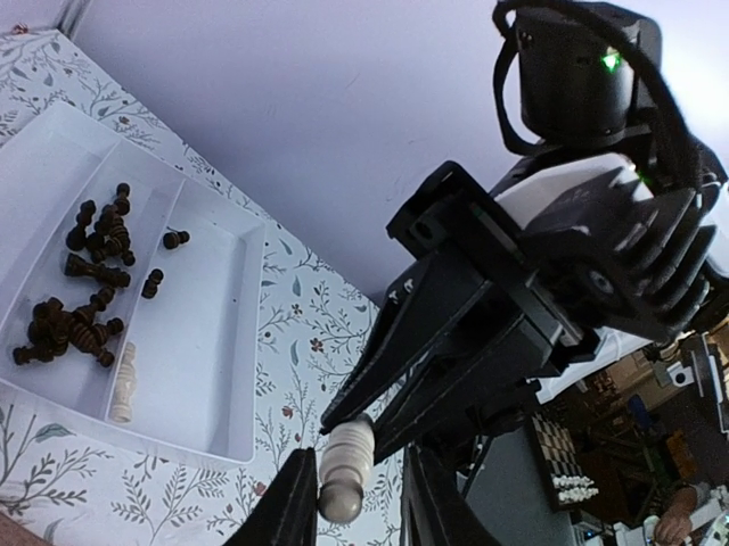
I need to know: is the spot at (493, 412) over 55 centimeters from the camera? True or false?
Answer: False.
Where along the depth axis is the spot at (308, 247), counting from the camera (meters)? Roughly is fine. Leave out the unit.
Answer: 0.57
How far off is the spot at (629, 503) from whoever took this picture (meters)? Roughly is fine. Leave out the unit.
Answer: 2.14
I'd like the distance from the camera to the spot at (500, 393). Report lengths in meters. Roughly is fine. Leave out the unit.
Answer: 0.37
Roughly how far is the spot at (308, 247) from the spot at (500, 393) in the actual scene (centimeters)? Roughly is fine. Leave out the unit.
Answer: 34
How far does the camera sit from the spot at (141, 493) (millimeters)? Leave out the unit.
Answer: 192
